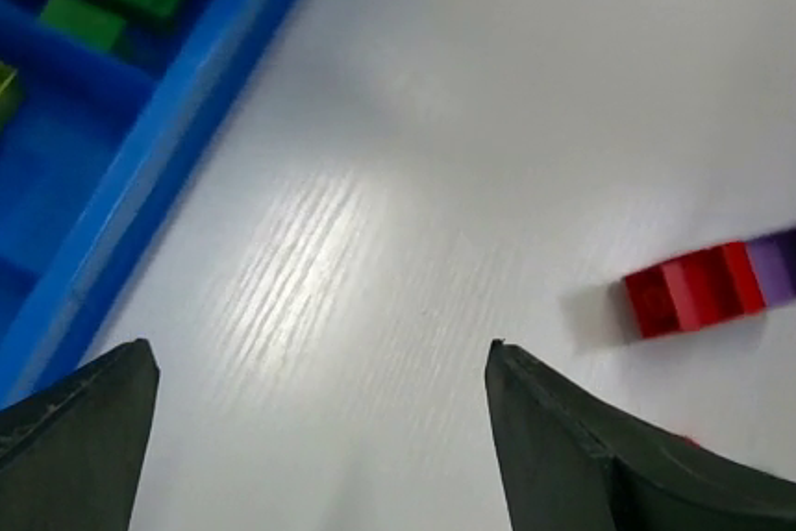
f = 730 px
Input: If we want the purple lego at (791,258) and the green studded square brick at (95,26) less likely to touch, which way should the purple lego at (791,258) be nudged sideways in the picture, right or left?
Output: right
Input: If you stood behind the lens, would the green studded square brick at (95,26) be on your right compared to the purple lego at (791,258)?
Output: no
